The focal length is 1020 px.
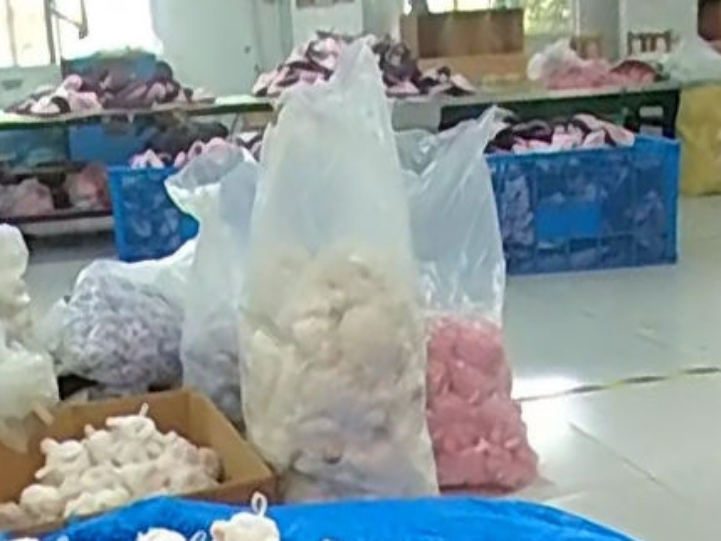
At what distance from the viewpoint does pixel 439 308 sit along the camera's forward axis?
213.2 cm

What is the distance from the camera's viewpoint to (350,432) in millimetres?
1626

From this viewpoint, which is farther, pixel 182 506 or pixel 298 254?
pixel 298 254

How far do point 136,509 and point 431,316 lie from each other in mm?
852

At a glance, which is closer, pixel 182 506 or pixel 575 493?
pixel 182 506

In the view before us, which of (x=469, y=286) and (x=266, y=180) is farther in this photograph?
(x=469, y=286)

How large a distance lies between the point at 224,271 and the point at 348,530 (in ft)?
2.82

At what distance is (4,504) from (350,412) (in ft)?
2.38

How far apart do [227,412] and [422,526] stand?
0.69 m

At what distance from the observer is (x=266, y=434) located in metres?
1.71

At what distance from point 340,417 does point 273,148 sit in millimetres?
441

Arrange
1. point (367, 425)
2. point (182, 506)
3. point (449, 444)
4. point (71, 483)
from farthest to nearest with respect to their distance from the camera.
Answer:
point (449, 444) → point (71, 483) → point (367, 425) → point (182, 506)

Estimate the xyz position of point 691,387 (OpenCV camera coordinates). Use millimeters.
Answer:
(883, 312, 2769)

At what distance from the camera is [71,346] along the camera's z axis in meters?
2.27

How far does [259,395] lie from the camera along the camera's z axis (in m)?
1.73

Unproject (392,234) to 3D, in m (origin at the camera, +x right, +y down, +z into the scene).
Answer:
(0.055, -0.062, 1.760)

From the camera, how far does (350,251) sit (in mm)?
1557

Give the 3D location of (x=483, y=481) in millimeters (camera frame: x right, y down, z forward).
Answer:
(252, 433, 2112)

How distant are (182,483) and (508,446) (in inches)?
27.37

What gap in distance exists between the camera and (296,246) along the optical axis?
172.7cm

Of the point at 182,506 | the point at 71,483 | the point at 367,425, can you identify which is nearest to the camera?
the point at 182,506

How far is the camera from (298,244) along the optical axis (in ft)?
5.65

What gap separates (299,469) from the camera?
5.498ft
